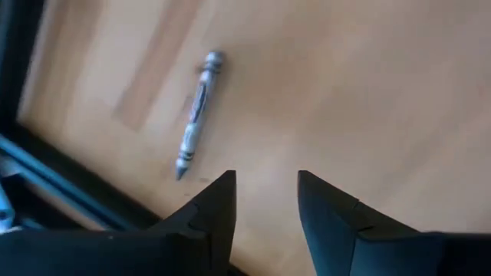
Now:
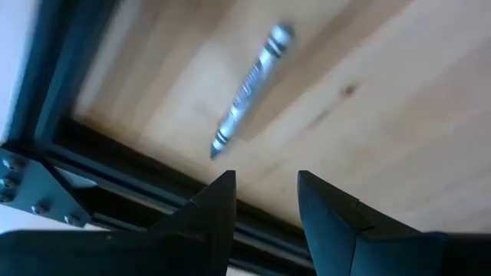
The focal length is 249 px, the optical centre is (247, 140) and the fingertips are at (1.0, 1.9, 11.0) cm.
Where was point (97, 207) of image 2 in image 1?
[21, 204]
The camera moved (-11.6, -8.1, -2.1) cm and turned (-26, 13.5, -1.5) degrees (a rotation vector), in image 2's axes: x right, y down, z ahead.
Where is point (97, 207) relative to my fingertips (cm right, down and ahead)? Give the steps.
Same point in image 1: (21, 204)
Lens distortion: small
Corrected for the turn = (21, 204) rotated by (26, -13.5, 1.5) degrees = (-114, 82)
Shift in x = -114 − 97 = -211 px
Pixels from centre = -114 − 247 = -361 px
Depth = (focal length × move right − pixels from centre × move ahead) / shift = (249 × (-11.6) − (-361) × (-2.1)) / (-211) = (-2888.4 − 758.1) / (-211) = -3646.5 / (-211) = 17.3 cm
Right of the camera = (x − centre x) × depth / focal length = (97 − 247) × 17.3 / 249 = -10.4 cm
Down from the camera = (y − centre y) × depth / focal length = (207 − 140) × 17.3 / 249 = 4.7 cm
From the fingertips = (right, down, depth) − fingertips = (-10.4, 4.7, 17.3) − (1.0, 1.9, 11.0) = (-11.4, 2.8, 6.3) cm
Between the fingers? no
